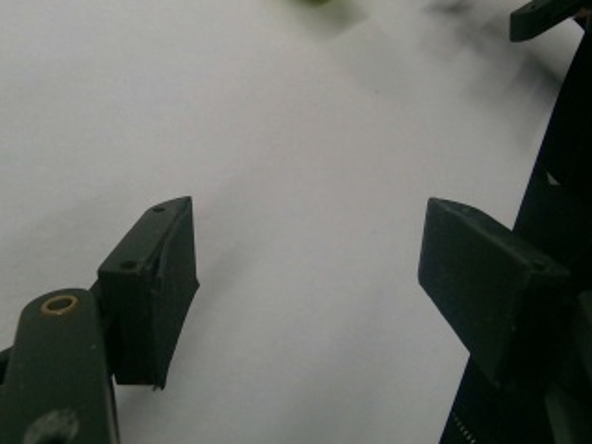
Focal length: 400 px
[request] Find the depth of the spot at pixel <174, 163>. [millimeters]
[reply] Around 160 mm
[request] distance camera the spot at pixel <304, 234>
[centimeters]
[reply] Around 17.5 cm
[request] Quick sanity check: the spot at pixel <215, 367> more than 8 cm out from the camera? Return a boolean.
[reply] True
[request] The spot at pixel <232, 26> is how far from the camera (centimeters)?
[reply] Around 21.1 cm
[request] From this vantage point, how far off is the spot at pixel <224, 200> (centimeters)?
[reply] Around 16.4 cm
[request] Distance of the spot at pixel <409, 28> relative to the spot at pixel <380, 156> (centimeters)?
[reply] Around 13.5 cm
